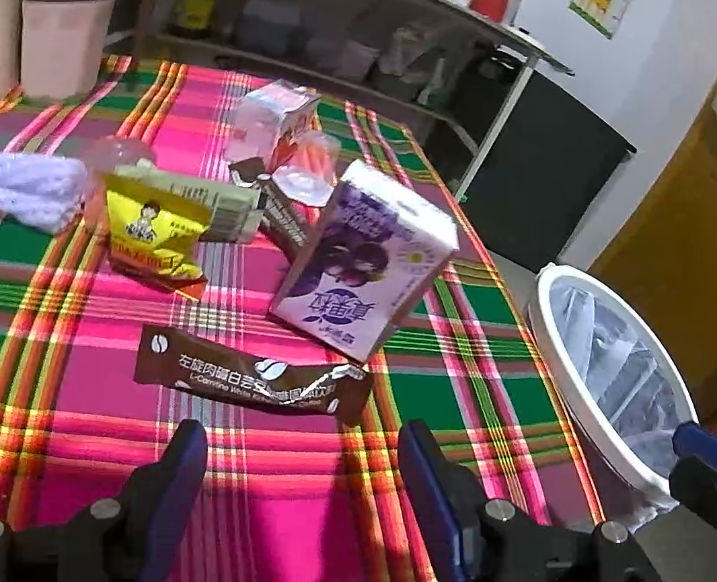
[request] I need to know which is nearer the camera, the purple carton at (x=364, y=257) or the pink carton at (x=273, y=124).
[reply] Going with the purple carton.
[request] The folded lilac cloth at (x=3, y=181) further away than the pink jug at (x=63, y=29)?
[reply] Nope.
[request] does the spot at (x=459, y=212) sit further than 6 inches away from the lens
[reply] Yep.
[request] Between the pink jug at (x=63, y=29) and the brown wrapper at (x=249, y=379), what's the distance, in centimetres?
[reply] Best guess: 31 centimetres.
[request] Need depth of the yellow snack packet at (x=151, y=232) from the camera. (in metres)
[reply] Around 0.15 metres.
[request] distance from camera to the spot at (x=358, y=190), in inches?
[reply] It's roughly 6 inches from the lens.
